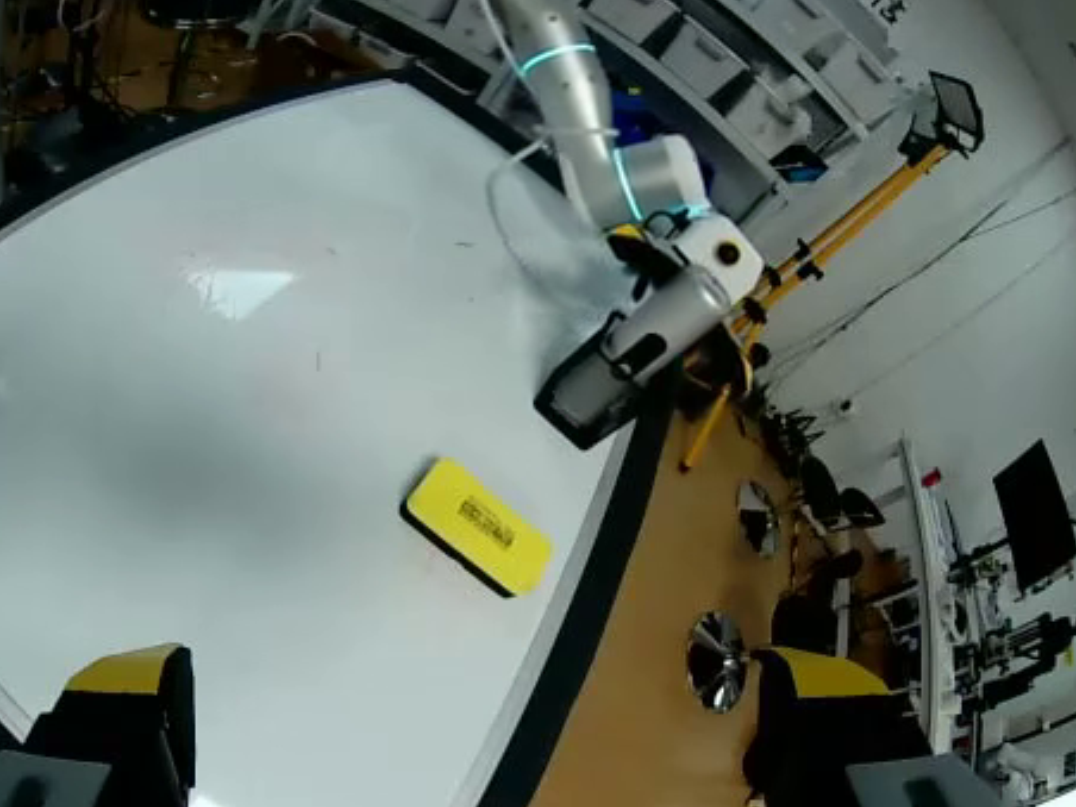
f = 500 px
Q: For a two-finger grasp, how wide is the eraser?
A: Approximately 0.055 m
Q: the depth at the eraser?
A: Approximately 0.348 m
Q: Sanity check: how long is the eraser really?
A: Approximately 0.117 m
